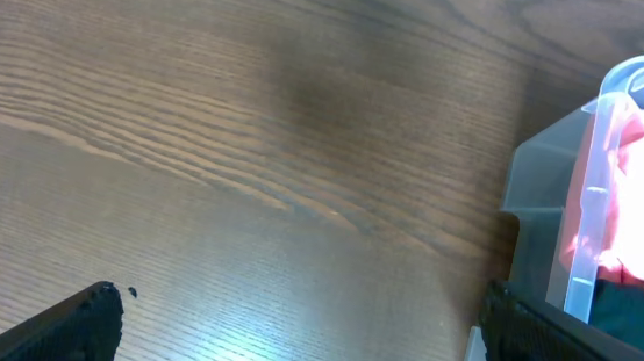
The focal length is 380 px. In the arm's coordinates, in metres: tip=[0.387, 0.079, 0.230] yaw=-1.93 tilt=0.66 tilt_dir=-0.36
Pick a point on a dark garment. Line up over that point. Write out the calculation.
Dark garment: at (627, 304)
Spot straight below the gripper: (290, 259)
Gap right in the image ≈ 0.175 m
Gap up in the image ≈ -0.016 m
Image right, in the arm's axes = (cos(yaw), sin(yaw)) = (cos(-1.93), sin(-1.93)) = (-0.352, -0.936)
Image up, in the arm's axes = (-sin(yaw), cos(yaw)) = (0.936, -0.352)
Move = gap right · image right + gap up · image up = 0.175 · (-0.352, -0.936) + (-0.016) · (0.936, -0.352) = (-0.077, -0.158) m
New position = tip + move = (0.387, 0.079) + (-0.077, -0.158) = (0.310, -0.079) m
Length of the move = √((-0.077)² + (-0.158)²) = 0.176 m
Lined up before the move (within 0.02 m)? 0.176 ≥ 0.02, so no
